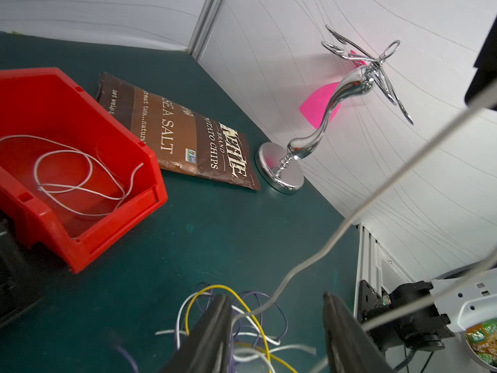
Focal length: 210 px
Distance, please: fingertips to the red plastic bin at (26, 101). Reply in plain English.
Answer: The red plastic bin is 0.330 m away.
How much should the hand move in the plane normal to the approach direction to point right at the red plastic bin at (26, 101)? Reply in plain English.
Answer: It's 0.269 m left and 0.059 m up in the gripper's frame.
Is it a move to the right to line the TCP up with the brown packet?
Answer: no
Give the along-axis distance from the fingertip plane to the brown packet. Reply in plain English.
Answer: Around 0.311 m to go.
